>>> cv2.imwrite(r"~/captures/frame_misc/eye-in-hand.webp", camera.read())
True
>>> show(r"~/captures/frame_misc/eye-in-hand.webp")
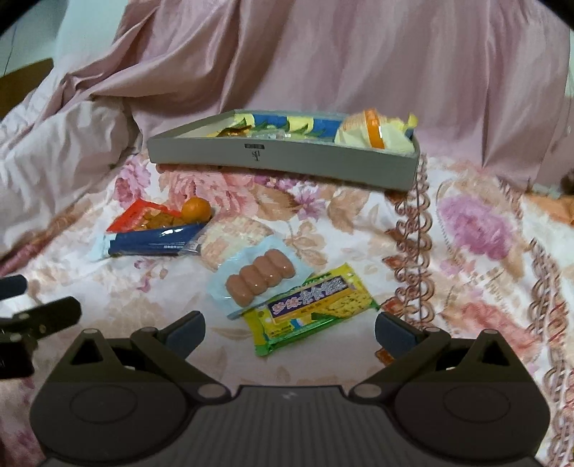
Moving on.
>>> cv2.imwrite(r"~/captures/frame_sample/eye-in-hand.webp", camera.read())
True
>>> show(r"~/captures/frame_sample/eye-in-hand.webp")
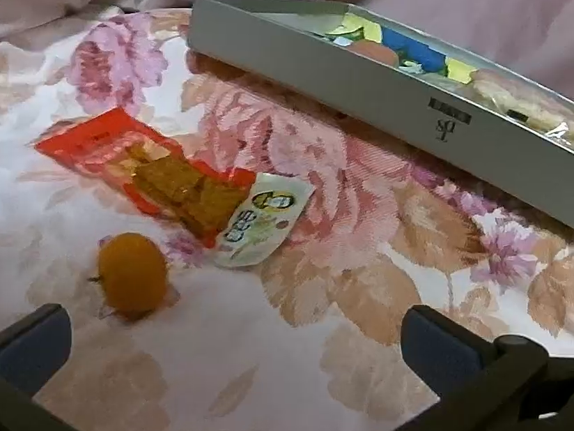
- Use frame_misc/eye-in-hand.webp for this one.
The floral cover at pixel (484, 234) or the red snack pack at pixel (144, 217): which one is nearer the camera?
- The floral cover is nearer.
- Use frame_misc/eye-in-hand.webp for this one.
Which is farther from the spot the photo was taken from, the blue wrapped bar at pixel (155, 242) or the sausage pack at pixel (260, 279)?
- The blue wrapped bar is further away.
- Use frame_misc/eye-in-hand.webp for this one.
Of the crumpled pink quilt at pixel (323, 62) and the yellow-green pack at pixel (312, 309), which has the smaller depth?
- Looks like the yellow-green pack.
